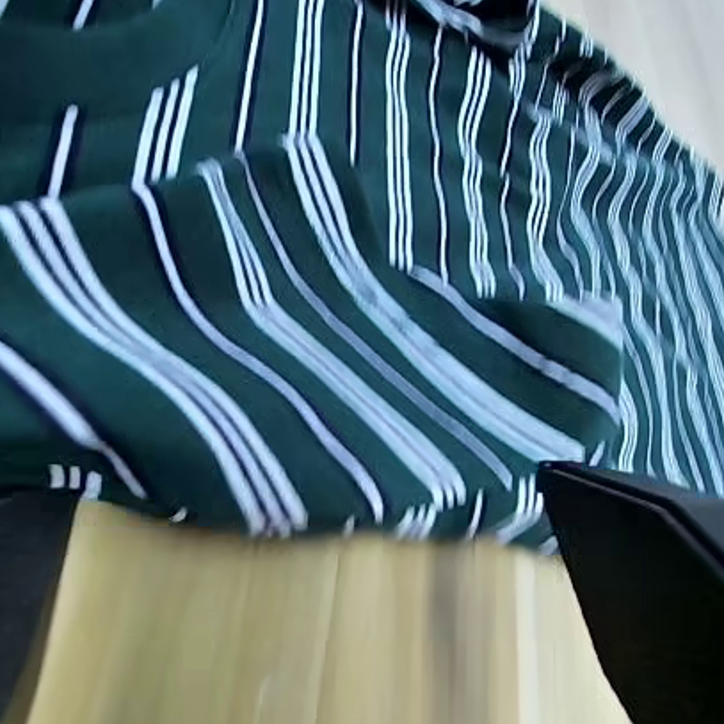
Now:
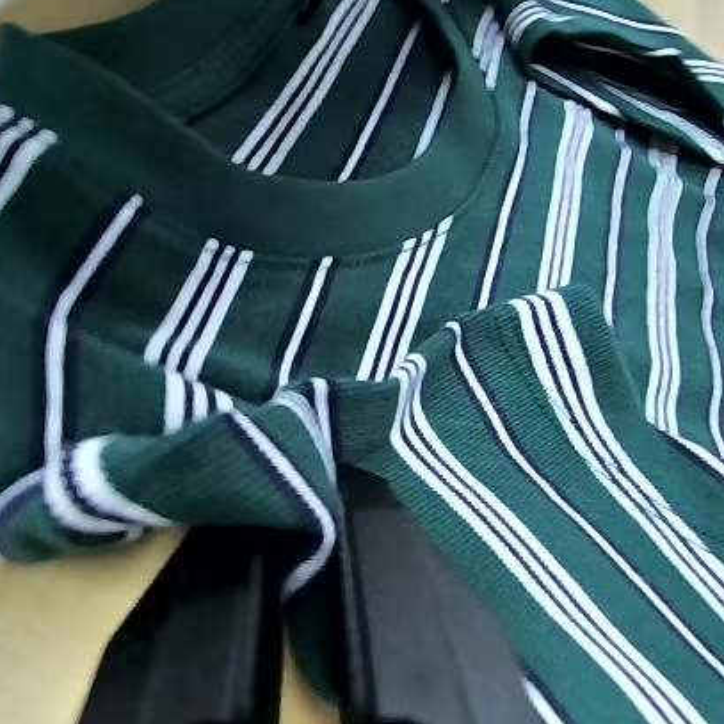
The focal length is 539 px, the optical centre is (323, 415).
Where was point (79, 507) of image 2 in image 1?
moved
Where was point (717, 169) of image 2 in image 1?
[439, 29]
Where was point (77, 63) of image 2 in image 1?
out of view
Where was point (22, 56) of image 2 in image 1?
out of view
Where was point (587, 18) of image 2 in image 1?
out of view
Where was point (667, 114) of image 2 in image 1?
out of view
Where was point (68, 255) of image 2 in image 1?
moved
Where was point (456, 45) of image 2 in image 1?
out of view
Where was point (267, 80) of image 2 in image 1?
out of view
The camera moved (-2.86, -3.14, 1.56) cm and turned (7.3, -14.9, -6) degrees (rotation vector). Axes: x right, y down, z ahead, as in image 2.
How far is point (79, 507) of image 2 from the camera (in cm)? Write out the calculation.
In image 1: it moved, so can't triangulate
Depth ~ 7.2 cm
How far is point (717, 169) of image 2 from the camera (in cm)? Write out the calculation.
In image 1: (439, 29)
Lens distortion: small
With the camera's turn undone = (439, 29) rotated by (-7.3, 14.9, 6) degrees = (620, 114)
Parallax in x = 620 - 717 = -97 px
Pixels from centre = 620 - 323 = 297 px
Depth = (focal length * move right - pixels from centre * move ahead) / parallax = (539 * (-2.86) - 297 * 1.56) / (-97) = (-1541.54 - 463.32) / (-97) = -2004.86 / (-97) = 20.7 cm
